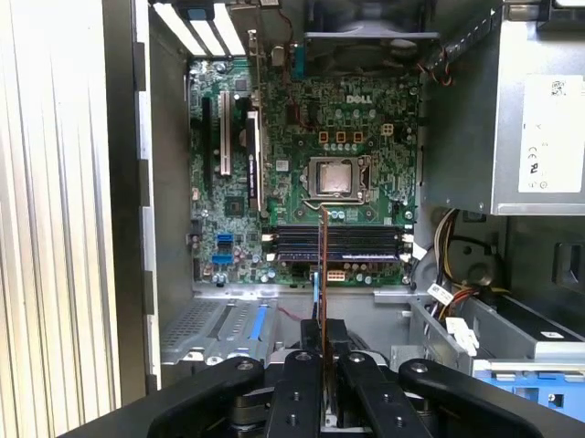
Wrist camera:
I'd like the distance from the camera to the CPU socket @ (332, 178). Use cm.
Approximately 38.6 cm

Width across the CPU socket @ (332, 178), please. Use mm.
Approximately 47 mm

